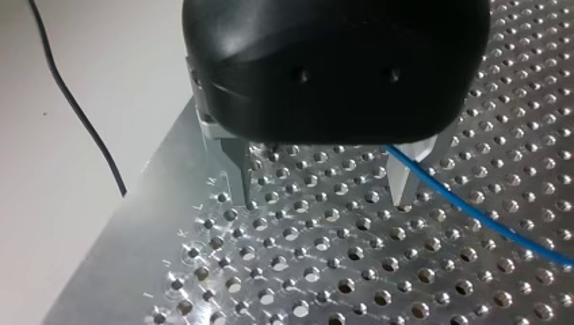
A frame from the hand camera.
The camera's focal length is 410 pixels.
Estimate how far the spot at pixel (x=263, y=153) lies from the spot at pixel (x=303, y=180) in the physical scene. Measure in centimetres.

3.6 cm

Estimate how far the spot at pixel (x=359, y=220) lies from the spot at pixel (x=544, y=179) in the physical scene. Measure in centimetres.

12.0 cm

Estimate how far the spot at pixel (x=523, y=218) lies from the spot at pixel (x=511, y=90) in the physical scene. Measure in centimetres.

10.7 cm

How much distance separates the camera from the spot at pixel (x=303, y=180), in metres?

0.269 m

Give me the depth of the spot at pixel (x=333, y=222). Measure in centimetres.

25.1 cm

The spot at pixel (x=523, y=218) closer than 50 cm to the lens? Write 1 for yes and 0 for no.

1

